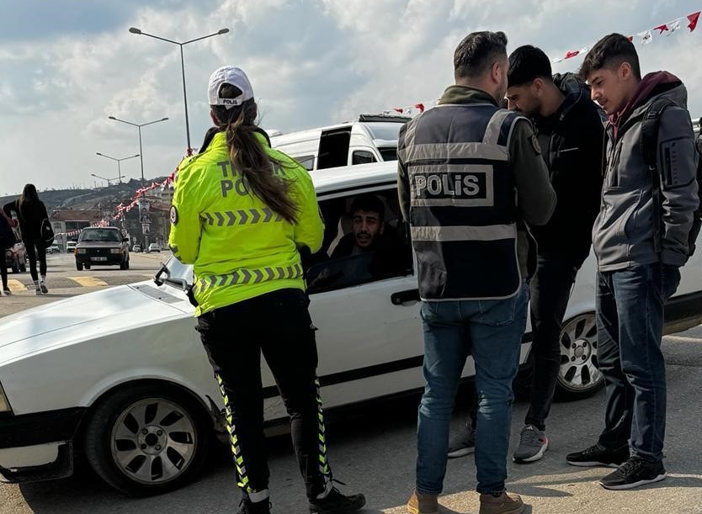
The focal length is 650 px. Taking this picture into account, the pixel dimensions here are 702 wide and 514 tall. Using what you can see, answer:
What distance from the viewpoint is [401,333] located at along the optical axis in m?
3.86

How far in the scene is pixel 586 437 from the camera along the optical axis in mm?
3823

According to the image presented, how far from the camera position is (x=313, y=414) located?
3.02m

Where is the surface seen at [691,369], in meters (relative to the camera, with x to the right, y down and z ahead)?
(2.57, 0.85, 4.89)

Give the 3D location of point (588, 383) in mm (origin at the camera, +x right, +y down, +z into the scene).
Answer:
(1638, 868, 4479)

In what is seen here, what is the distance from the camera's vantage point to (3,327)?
3953 mm

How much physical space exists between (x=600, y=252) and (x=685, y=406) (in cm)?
161

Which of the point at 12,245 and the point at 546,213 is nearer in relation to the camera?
the point at 546,213

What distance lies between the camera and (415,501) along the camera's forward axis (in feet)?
9.90

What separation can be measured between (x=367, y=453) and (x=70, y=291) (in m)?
9.35

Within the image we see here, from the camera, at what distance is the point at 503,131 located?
8.66ft

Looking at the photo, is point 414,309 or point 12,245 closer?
point 414,309

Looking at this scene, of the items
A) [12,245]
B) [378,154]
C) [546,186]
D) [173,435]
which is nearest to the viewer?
[546,186]

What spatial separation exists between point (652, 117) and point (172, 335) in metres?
2.60

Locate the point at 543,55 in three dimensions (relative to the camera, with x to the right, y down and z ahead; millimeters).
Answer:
(1004, -1054, 3386)

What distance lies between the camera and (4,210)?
11.8m

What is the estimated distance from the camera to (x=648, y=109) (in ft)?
9.56

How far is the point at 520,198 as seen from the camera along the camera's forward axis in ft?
9.06

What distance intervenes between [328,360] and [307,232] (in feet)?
3.18

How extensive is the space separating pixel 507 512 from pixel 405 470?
787 mm

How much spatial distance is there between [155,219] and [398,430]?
6560cm

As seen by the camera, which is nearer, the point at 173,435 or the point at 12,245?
the point at 173,435

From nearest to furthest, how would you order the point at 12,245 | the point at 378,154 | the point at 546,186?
the point at 546,186 < the point at 378,154 < the point at 12,245
